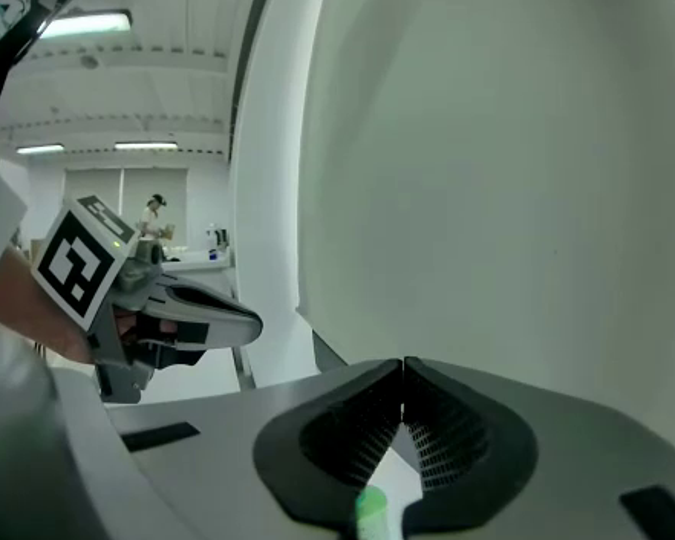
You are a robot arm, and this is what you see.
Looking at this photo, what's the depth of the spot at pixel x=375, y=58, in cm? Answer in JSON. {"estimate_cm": 28.5}
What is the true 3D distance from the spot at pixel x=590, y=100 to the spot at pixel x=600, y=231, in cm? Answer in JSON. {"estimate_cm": 9.7}
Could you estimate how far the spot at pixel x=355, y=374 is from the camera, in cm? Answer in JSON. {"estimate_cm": 9.8}
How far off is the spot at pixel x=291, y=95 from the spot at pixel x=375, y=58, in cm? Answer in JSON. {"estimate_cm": 41.2}
